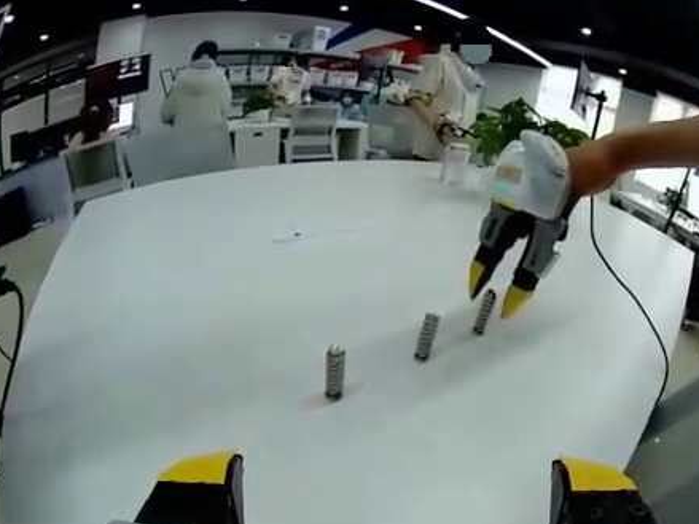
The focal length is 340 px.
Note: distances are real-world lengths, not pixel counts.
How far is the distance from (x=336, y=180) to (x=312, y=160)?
2.271 metres

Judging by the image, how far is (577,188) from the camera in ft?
0.914

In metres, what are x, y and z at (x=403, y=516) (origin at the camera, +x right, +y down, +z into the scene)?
(0.032, 0.177, 0.184)

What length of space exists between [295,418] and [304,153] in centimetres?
302.3

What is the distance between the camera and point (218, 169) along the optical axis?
49.80 inches

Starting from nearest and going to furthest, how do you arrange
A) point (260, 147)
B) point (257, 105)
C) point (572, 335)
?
point (572, 335) → point (260, 147) → point (257, 105)

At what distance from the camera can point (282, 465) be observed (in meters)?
0.219

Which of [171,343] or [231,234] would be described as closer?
[171,343]

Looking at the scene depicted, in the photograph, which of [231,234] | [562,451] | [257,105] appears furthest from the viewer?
[257,105]

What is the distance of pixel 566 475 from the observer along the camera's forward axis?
7.2 cm

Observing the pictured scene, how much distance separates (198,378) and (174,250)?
31.0cm

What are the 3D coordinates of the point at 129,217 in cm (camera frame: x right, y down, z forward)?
(-52.4, -12.2, 67.2)

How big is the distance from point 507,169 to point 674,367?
7.809 ft

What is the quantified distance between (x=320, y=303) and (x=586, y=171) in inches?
13.43

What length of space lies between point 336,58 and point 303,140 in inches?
124.75

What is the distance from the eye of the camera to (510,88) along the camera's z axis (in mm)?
5328

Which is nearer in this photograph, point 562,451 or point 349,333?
point 562,451

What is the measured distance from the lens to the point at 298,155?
9.888ft

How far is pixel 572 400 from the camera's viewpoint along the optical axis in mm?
278

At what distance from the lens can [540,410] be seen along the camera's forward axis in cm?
27.0

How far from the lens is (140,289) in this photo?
0.418 m

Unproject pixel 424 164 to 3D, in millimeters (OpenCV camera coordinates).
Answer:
(307, -423, 1379)

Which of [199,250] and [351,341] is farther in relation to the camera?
[199,250]
